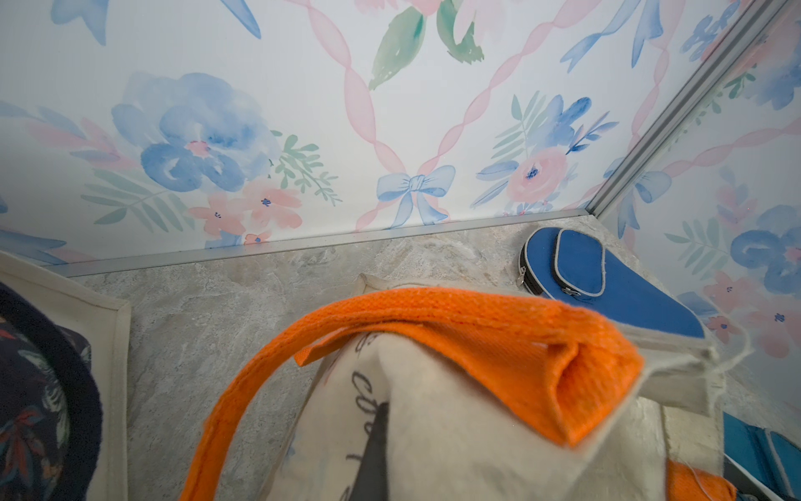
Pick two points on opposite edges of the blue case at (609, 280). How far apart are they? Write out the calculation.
Real size ≈ 28.9 cm
Edge pixels: (521, 251), (681, 304)
Size in pixels = √((681 − 521)² + (304 − 251)²) = 169 px
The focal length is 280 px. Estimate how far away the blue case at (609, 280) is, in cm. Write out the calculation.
Distance from the camera = focal length × real size / size in pixels = 280 × 28.9 / 169 = 47.9 cm
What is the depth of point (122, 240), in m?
0.371
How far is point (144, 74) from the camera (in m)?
0.269
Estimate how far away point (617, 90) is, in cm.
47.2
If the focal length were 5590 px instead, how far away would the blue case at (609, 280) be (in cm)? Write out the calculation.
Distance from the camera = focal length × real size / size in pixels = 5590 × 28.9 / 169 = 955.9 cm
